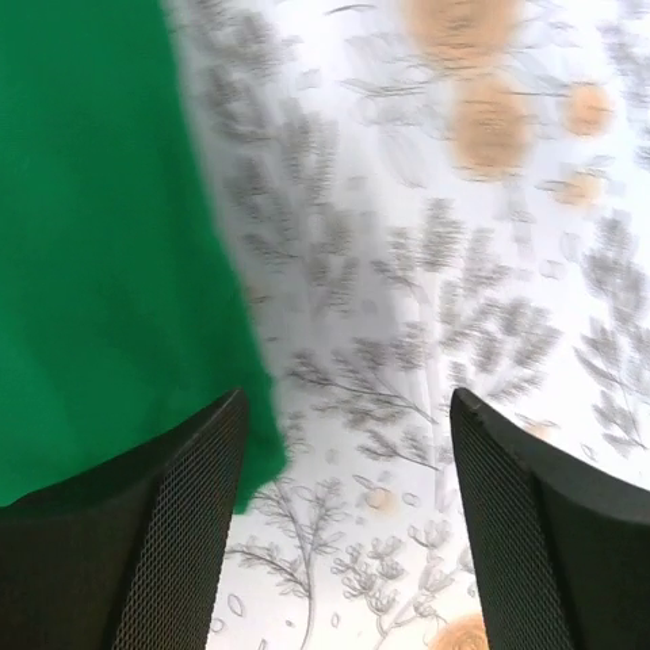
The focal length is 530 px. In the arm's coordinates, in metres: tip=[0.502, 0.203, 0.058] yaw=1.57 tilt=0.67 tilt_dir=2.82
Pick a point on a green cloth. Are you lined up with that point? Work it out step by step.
Green cloth: pixel (85, 318)
Where the gripper would land if lowered vertically: (320, 357)
Gap right in the picture ~ -0.072 m
Gap up in the picture ~ 0.021 m
Picture right, in the arm's axes = (cos(yaw), sin(yaw)) = (cos(1.57), sin(1.57)) = (0.001, 1.000)
Picture up, in the arm's axes = (-sin(yaw), cos(yaw)) = (-1.000, 0.001)
Move = gap right * picture right + gap up * picture up = -0.072 * (0.001, 1.000) + 0.021 * (-1.000, 0.001) = (-0.021, -0.072) m
New position = tip + move = (0.502, 0.203) + (-0.021, -0.072) = (0.481, 0.131) m
Length of the move = sqrt((-0.021)**2 + (-0.072)**2) = 0.075 m
Lined up (within 0.02 m)? 0.075 >= 0.02, so no
